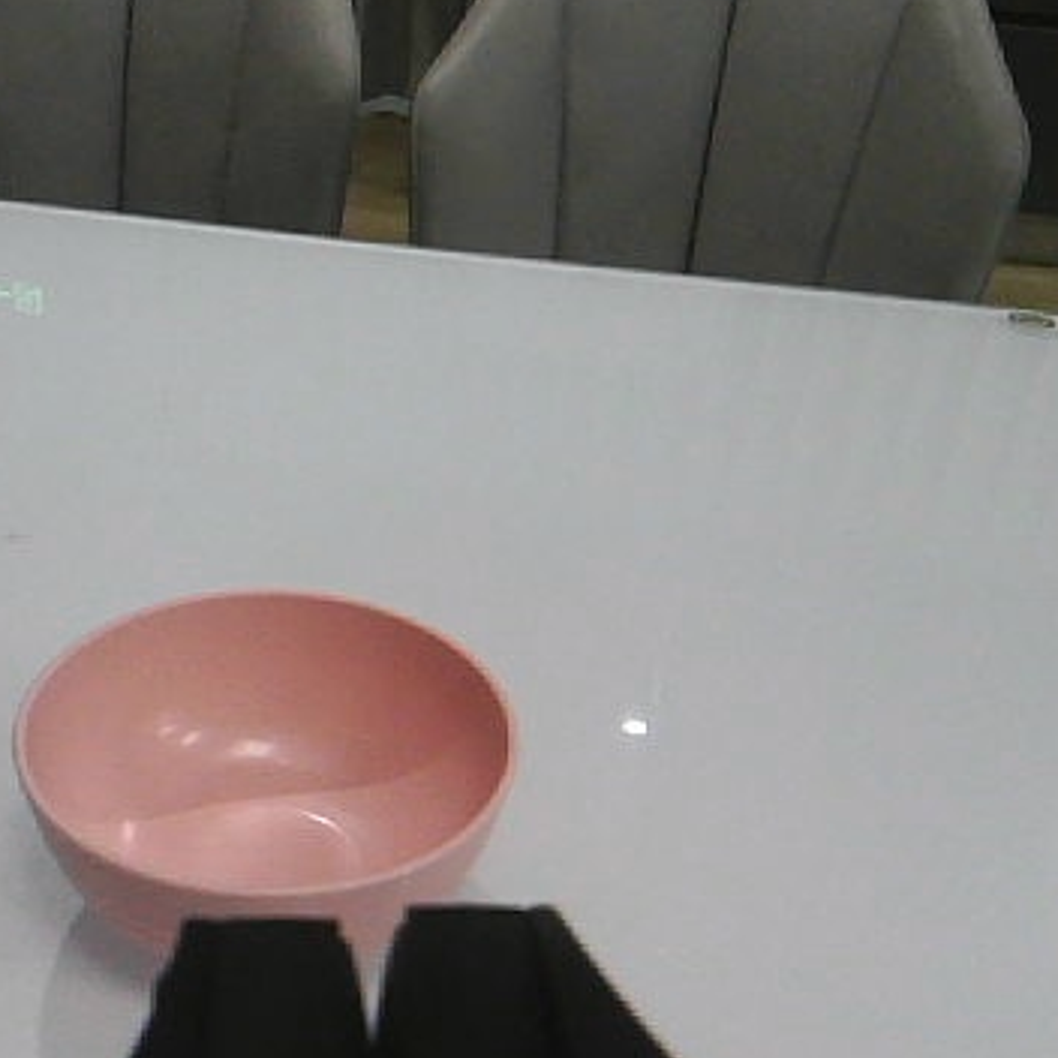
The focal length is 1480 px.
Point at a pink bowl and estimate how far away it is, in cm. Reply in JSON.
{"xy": [256, 752], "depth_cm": 45.3}
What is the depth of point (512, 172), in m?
1.23
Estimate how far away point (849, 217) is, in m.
1.21
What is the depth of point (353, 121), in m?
1.24
